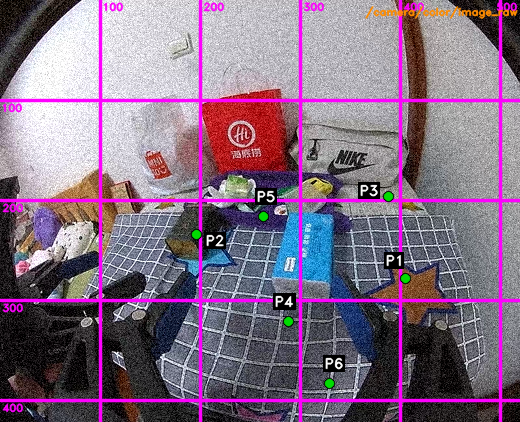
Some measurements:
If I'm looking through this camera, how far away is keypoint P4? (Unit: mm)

Approximately 278 mm

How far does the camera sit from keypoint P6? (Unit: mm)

Approximately 186 mm

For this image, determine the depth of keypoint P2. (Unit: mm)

Approximately 382 mm

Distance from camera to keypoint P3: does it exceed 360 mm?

Yep

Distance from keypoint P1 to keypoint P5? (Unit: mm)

Approximately 315 mm

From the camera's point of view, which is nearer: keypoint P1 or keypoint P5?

Keypoint P1

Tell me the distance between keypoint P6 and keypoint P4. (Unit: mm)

Approximately 119 mm

